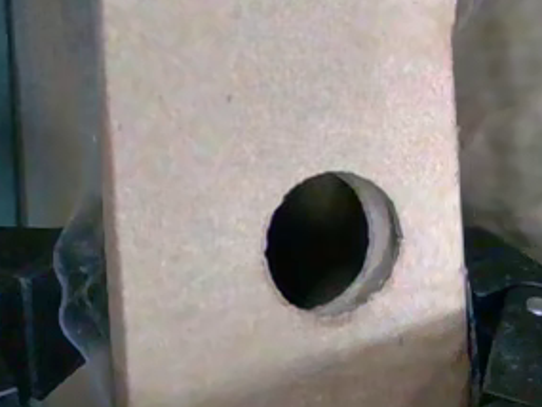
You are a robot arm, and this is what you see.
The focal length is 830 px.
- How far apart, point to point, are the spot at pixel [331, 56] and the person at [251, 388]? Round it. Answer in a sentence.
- I can't see the person here.
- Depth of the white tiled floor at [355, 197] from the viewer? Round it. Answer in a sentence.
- I don't see any white tiled floor in this image.
